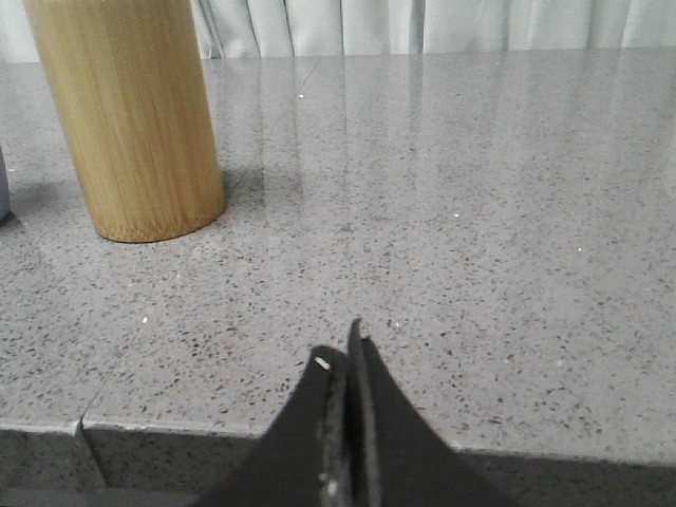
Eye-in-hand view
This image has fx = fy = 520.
Input: whether the surface at [428, 331] is farther from the viewer than the surface at [132, 275]
Reply YES or NO.
Output: NO.
Input: The surface at [627, 445] is how far from the camera?
Output: Maybe 17.1 cm.
Input: From the camera, how far is the surface at [211, 266]?
Output: Maybe 27.8 cm.
Input: Let me know whether the surface at [397, 468] is farther from the camera than 5 cm. Reply YES or NO.
Output: YES.
Input: Is the surface at [628, 323] less than 10 cm from the camera? Reply YES or NO.
Output: NO.
